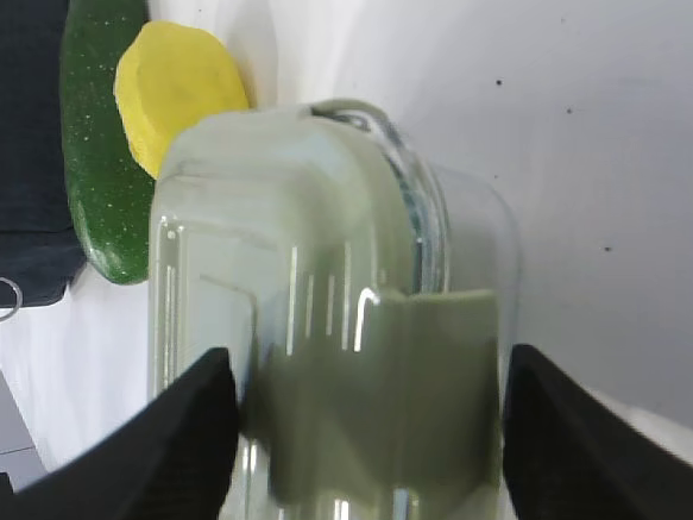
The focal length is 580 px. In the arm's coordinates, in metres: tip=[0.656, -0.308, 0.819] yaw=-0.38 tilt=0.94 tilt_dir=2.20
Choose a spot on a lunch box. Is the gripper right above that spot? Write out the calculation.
Lunch box: at (301, 238)
Where the gripper would land: (367, 386)
Offset right in the picture ~ 0.003 m
Offset up in the picture ~ 0.029 m
Picture right, in the arm's axes = (cos(yaw), sin(yaw)) = (cos(-0.38), sin(-0.38)) = (0.929, -0.371)
Picture up, in the arm's axes = (-sin(yaw), cos(yaw)) = (0.371, 0.929)
Move = offset right * picture right + offset up * picture up = 0.003 * (0.929, -0.371) + 0.029 * (0.371, 0.929) = (0.014, 0.026) m
Goal = tip + move = (0.656, -0.308) + (0.014, 0.026) = (0.670, -0.282) m
Distance to move = sqrt(0.014**2 + 0.026**2) = 0.030 m
Lined up (within 0.02 m)? 0.030 >= 0.02, so no
